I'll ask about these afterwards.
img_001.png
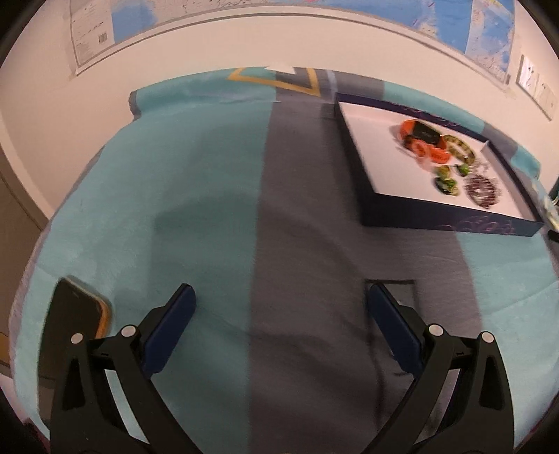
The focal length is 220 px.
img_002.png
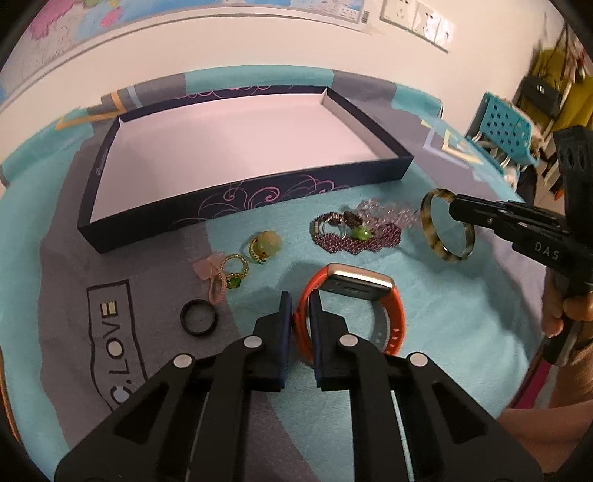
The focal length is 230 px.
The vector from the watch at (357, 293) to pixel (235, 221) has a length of 9.6 centimetres.
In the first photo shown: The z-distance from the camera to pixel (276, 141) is 20.1 centimetres.
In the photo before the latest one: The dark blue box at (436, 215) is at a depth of 12.6 centimetres.
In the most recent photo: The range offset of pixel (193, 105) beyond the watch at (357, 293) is 9.3 centimetres.
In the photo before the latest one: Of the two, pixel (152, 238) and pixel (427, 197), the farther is pixel (427, 197).
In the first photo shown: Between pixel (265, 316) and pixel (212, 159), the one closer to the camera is pixel (265, 316).
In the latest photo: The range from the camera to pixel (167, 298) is 11.9 centimetres.
